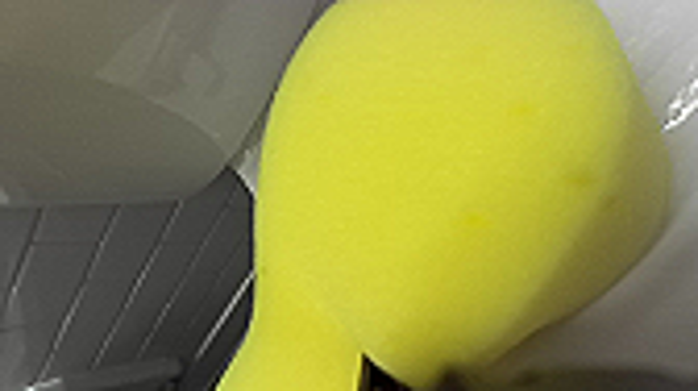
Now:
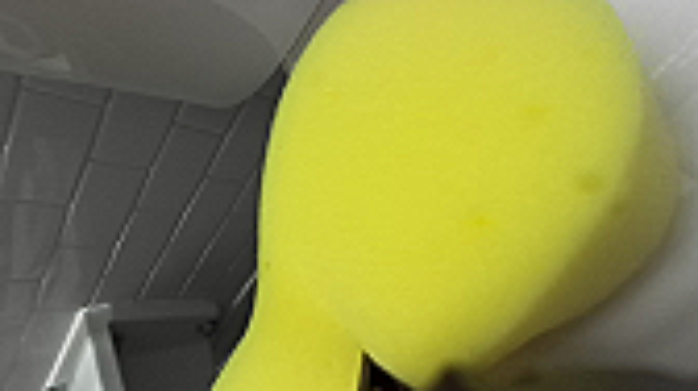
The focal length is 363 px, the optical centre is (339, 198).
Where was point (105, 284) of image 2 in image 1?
[56, 358]
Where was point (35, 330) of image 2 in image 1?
out of view
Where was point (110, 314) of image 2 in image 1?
[62, 387]
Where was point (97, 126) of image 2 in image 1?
[40, 209]
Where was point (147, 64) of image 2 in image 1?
[88, 187]
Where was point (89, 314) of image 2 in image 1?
[40, 388]
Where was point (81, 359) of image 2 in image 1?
out of view
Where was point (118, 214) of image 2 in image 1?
[66, 289]
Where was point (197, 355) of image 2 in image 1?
out of view
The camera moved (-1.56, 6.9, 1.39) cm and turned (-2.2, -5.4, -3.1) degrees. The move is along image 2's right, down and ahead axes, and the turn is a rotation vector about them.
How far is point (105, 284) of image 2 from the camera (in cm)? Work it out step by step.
Same point in image 1: (56, 358)
Lens distortion: small
Corrected for the turn = (56, 358) rotated by (2.2, 5.4, 3.1) degrees = (104, 319)
Shift in y = 319 - 284 = 35 px
Pixels from centre = 319 - 198 = 121 px
Depth = (focal length * move down - pixels from centre * move ahead) / shift = (363 * 6.9 - 121 * 1.39) / 35 = (2504.7 - 168.19) / 35 = 2336.51 / 35 = 66.8 cm
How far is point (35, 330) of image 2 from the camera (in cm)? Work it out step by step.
Same point in image 1: out of view, so can't triangulate
Estimated depth: about 64.3 cm
